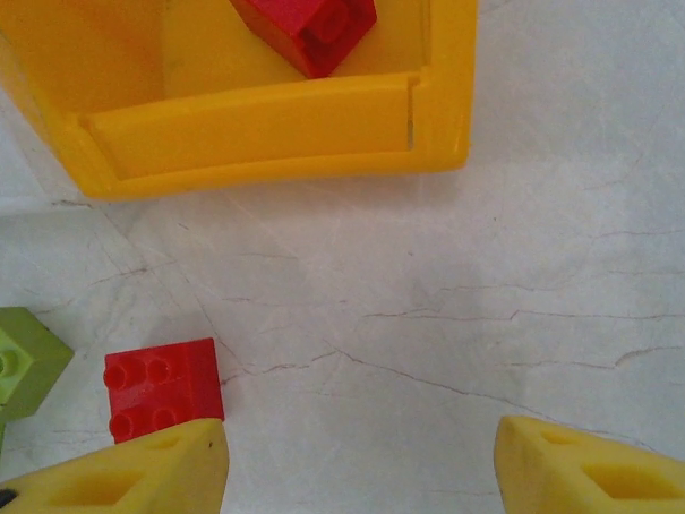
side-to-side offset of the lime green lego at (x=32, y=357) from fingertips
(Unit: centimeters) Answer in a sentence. The left/right displacement of the lime green lego at (x=32, y=357) relative to the tool tip is 12 cm to the left.
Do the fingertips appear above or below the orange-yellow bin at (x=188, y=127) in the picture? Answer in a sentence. In the picture, the fingertips are below the orange-yellow bin at (x=188, y=127).
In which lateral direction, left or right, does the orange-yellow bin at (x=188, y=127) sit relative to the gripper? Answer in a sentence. Compared with the jaws, the orange-yellow bin at (x=188, y=127) is off to the left.
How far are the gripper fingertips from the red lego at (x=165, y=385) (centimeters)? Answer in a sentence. The distance separating the red lego at (x=165, y=385) from the fingertips is 8 cm.
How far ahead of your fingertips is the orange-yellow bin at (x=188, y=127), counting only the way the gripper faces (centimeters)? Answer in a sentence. The approach depth from the fingertips to the orange-yellow bin at (x=188, y=127) is about 6 cm.
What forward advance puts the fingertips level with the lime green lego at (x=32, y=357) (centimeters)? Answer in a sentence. Projected onto the approach axis, the distance from the fingertips to the lime green lego at (x=32, y=357) comes to 6 cm.
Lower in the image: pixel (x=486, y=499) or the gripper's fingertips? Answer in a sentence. Pixel (x=486, y=499) is lower in the image.
